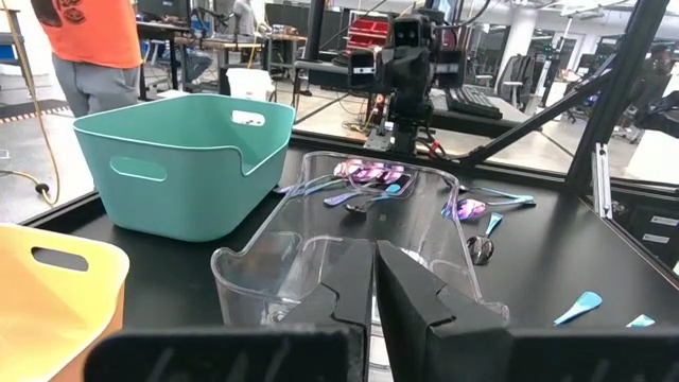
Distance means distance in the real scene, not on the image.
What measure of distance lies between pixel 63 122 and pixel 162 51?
1834mm

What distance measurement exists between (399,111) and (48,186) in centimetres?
247.6

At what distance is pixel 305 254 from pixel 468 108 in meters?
0.83

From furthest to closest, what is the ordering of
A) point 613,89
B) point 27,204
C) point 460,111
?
point 27,204
point 460,111
point 613,89

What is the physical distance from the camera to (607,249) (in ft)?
1.58

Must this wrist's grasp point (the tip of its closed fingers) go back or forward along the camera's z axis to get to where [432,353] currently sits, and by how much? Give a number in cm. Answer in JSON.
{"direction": "back", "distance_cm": 5.1}

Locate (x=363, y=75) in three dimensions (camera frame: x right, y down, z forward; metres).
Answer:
(0.035, -0.199, 0.576)

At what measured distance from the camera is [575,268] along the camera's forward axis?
42.7cm

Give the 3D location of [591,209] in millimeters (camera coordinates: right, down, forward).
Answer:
(447, 28, 611)

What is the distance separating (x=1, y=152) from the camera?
2.55 m

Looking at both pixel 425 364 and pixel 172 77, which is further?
pixel 172 77

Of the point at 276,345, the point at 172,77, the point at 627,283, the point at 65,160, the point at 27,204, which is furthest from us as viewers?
the point at 172,77

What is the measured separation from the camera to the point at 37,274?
0.25 meters

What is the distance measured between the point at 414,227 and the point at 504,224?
195mm

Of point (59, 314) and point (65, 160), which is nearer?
point (59, 314)

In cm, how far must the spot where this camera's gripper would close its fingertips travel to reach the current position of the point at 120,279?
19.3

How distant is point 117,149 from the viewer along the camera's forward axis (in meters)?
0.32

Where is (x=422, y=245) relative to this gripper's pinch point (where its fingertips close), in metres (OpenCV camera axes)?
(0.085, 0.042, 0.300)

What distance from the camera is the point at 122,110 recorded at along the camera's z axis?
0.44 m

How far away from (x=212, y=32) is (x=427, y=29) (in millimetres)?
4905

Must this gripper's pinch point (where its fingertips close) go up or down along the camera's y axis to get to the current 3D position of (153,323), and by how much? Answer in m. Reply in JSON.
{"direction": "down", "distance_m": 0.087}

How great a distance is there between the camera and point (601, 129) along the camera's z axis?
640mm

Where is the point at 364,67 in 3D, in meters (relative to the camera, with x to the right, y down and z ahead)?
(0.036, -0.211, 0.570)

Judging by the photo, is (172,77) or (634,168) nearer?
(634,168)

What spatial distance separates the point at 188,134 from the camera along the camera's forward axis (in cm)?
55.9

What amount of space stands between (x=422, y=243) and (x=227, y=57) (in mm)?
5032

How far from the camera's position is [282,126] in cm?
54.6
